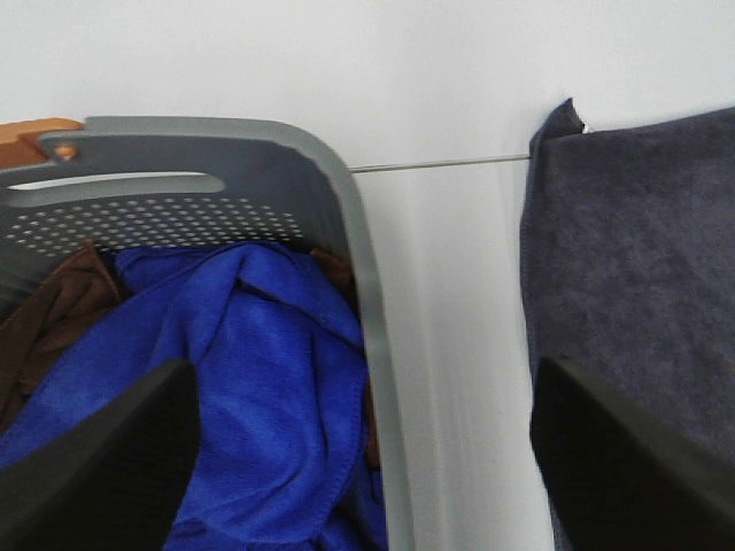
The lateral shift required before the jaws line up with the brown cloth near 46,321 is 20.0 centimetres left.
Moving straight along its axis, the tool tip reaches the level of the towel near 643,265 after 28.6 centimetres.
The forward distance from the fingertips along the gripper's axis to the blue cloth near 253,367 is 18.9 centimetres.
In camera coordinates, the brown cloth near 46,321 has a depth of 36.5 centimetres.
